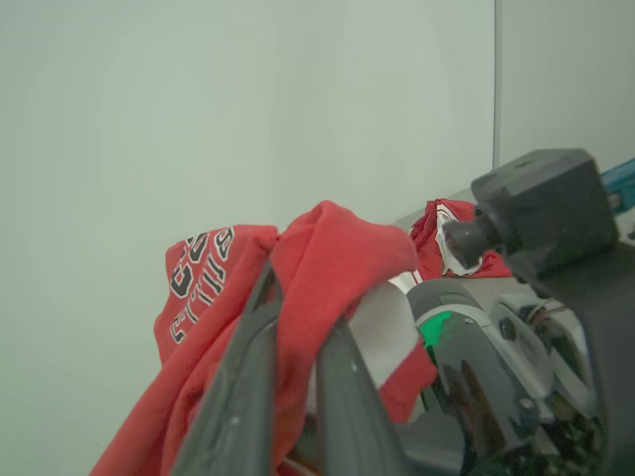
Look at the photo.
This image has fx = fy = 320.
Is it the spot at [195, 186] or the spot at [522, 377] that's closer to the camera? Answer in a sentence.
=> Depth-wise, of the spot at [195, 186] and the spot at [522, 377], the nearer is the spot at [522, 377].
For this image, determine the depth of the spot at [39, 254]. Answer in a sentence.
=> In this image, the depth of the spot at [39, 254] is roughly 432 mm.
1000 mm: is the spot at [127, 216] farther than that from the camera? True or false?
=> false
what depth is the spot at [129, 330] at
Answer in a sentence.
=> In camera coordinates, the spot at [129, 330] has a depth of 540 mm.
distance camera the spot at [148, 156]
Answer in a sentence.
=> The z-distance from the camera to the spot at [148, 156] is 528 mm.
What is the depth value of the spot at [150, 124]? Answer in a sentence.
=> The distance between the lens and the spot at [150, 124] is 521 mm.
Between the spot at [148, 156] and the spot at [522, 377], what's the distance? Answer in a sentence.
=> As the crow flies, the spot at [148, 156] to the spot at [522, 377] is 579 mm.
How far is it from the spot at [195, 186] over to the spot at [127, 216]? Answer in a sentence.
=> The distance of the spot at [195, 186] from the spot at [127, 216] is about 136 mm.
